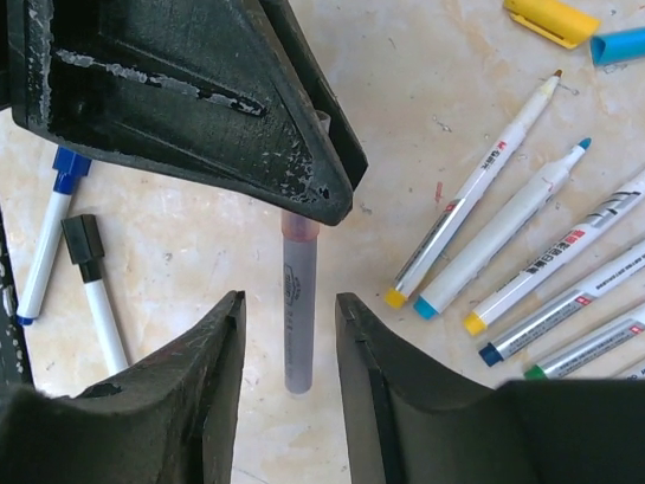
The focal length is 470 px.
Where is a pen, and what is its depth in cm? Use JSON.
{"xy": [469, 193], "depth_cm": 21.2}
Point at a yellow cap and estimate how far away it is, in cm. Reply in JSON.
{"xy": [567, 26], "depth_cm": 20.4}
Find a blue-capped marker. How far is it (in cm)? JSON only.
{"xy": [72, 166], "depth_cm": 22.5}
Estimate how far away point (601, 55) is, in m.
0.205
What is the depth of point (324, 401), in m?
0.232
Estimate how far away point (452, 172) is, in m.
0.221
